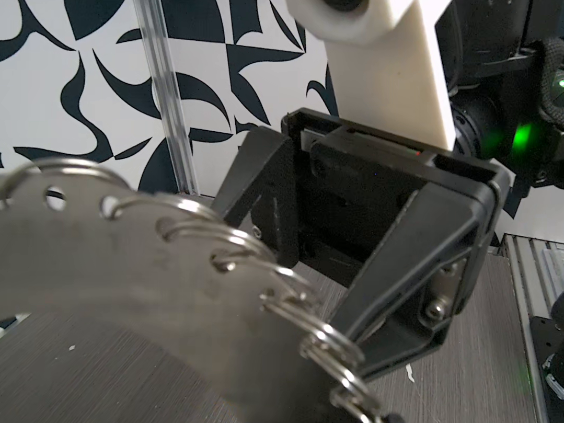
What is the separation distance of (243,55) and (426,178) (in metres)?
0.66

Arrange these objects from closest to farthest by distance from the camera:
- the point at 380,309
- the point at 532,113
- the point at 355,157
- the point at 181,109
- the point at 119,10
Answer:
the point at 380,309 < the point at 355,157 < the point at 532,113 < the point at 119,10 < the point at 181,109

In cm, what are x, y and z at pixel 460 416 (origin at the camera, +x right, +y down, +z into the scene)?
(21.1, 22.6, 37.4)

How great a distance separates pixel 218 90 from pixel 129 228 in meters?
0.74

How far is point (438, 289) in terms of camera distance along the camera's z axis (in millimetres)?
120

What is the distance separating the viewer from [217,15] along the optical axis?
0.69 meters

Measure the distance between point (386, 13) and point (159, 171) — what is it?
2.619 ft

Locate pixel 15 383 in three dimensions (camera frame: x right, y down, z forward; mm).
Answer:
(-330, 203, 471)

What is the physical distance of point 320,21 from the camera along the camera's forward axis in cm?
11.2

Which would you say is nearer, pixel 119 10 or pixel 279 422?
pixel 279 422

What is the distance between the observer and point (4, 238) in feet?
0.23

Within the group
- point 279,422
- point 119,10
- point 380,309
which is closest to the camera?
point 279,422

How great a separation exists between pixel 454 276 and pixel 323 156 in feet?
0.22

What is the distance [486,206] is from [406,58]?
0.172 feet

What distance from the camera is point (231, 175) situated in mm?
141

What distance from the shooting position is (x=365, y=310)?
9.4 cm

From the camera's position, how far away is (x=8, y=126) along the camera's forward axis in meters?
0.56

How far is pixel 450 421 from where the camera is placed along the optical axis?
0.37 meters

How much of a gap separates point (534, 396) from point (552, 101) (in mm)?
380

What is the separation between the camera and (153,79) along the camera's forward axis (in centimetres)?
78.2

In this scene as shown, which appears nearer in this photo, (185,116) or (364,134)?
(364,134)

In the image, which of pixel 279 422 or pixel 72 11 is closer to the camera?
pixel 279 422

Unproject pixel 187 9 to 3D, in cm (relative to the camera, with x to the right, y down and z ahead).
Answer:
(-17.0, -35.1, 71.0)
